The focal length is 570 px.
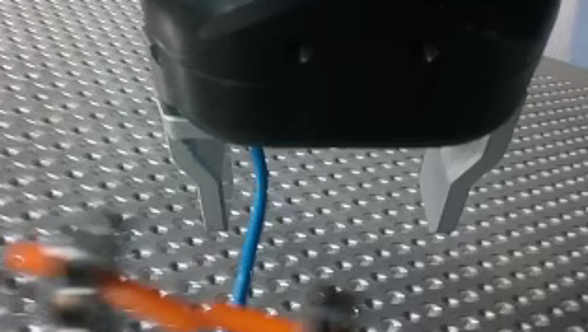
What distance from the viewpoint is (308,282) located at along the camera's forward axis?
0.29 meters

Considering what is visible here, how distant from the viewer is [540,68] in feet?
2.07

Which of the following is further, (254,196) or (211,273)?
(254,196)

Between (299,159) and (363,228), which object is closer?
(363,228)

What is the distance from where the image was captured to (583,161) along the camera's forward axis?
474 millimetres

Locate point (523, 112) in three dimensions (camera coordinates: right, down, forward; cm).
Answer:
(21.0, -4.8, 52.6)

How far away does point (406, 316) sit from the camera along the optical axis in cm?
29.2

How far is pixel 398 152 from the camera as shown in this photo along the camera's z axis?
421mm

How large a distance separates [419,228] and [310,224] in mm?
71

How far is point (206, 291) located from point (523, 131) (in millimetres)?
341

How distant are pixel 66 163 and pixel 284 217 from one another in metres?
0.13

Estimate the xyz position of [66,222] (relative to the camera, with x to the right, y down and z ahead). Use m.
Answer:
(-0.116, 0.029, 0.287)

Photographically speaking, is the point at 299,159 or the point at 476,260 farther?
the point at 299,159

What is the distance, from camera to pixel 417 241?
13.43 inches

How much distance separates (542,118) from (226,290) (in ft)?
1.23

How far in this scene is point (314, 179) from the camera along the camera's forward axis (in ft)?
1.21

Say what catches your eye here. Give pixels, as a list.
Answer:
- blue cable (252, 226)
- blurred orange bar (193, 312)

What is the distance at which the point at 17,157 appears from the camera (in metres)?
0.32
